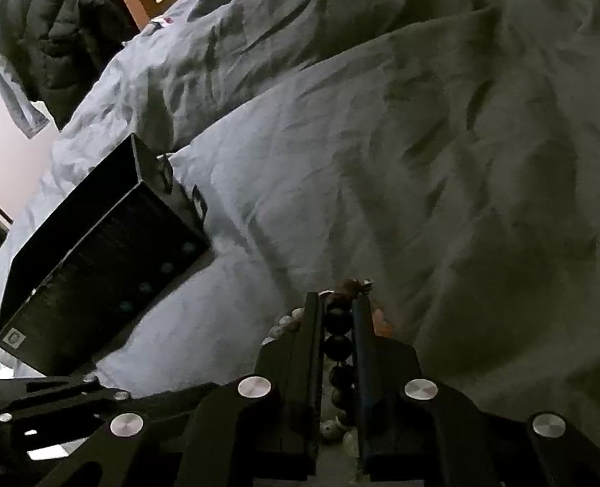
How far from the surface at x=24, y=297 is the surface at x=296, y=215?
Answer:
0.256 meters
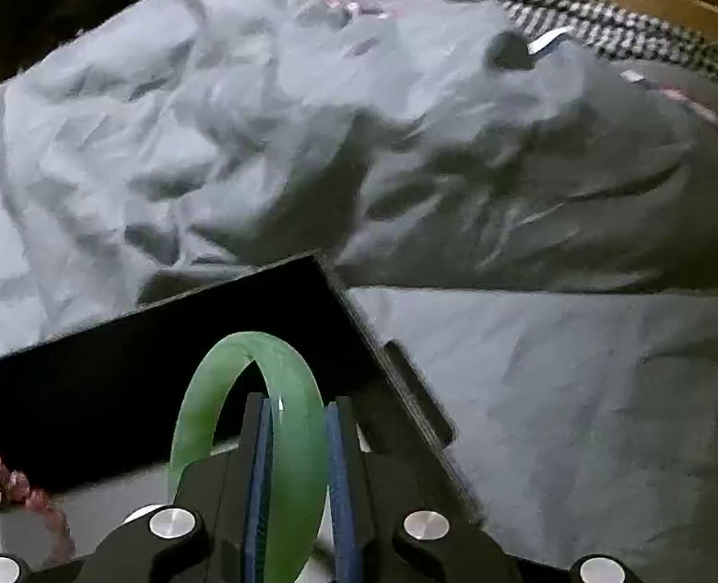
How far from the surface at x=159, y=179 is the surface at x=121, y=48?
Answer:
0.129 meters
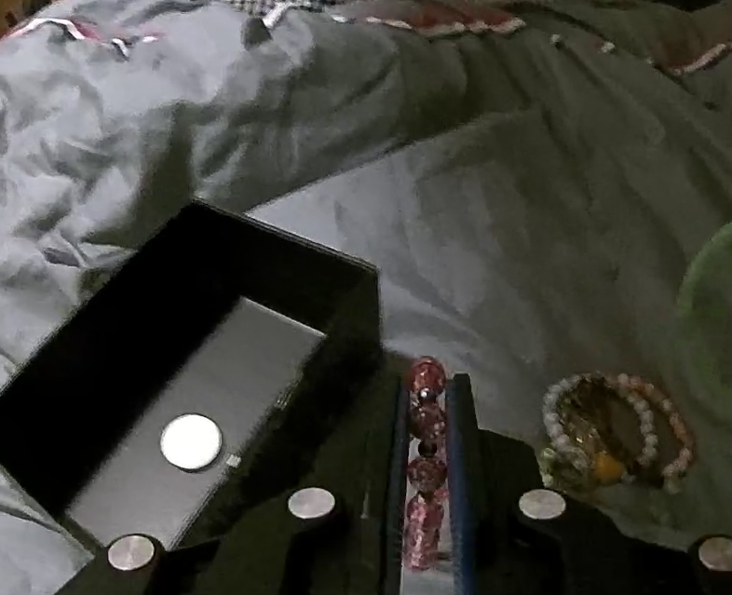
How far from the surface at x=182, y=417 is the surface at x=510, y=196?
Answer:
0.247 meters
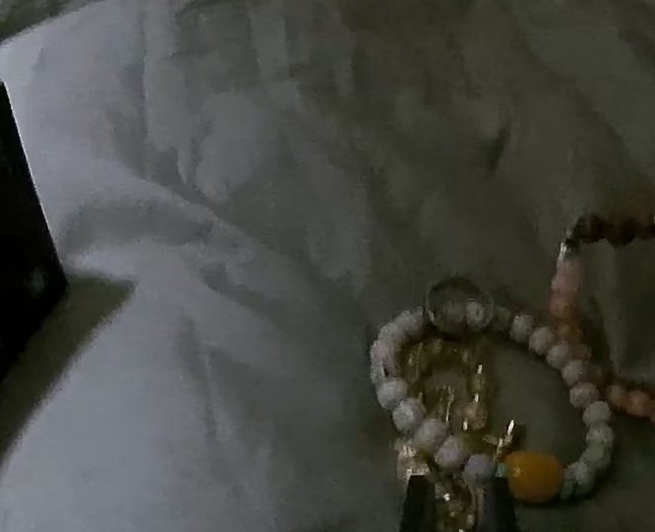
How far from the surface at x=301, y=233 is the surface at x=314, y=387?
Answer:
0.050 meters
